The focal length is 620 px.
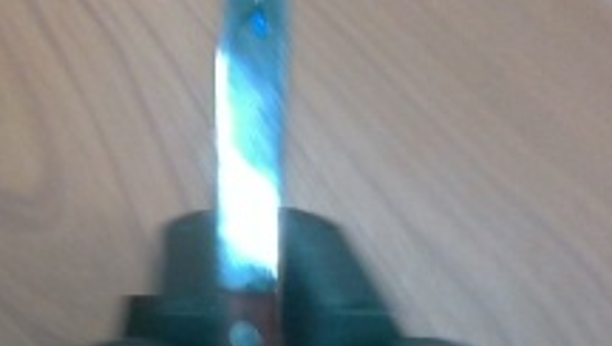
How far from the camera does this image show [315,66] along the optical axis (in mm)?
150

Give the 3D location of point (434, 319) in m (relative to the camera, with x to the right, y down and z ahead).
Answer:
(0.026, 0.031, 0.134)

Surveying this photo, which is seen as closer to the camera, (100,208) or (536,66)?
(100,208)

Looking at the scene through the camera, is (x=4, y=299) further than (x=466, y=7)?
No

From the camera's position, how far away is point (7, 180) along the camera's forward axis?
0.134m

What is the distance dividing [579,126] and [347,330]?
0.311ft

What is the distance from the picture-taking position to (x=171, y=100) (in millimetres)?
143

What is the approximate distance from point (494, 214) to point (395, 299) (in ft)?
0.095

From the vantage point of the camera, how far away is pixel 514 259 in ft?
0.459

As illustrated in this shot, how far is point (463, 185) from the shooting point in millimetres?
144

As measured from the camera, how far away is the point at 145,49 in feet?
0.482

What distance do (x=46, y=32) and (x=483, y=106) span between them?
104mm

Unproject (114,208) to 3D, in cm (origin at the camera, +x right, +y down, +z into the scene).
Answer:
(-4.3, 0.8, 13.4)

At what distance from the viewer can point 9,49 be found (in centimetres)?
14.4

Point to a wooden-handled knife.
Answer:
[247, 171]

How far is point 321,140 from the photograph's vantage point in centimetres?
14.4

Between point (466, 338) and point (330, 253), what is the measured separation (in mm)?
55
